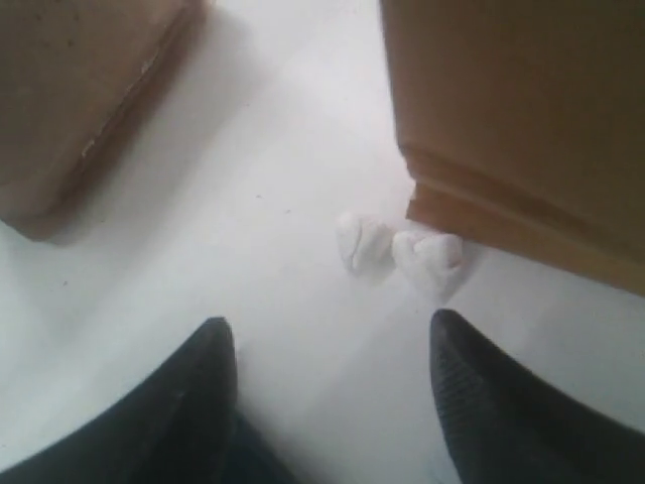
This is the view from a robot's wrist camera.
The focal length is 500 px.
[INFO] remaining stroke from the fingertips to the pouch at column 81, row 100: 86 mm
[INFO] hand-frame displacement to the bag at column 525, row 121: 34 mm right, 59 mm up and 14 mm back
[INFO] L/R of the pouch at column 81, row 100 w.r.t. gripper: Left
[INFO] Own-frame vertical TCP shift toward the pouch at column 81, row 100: Up
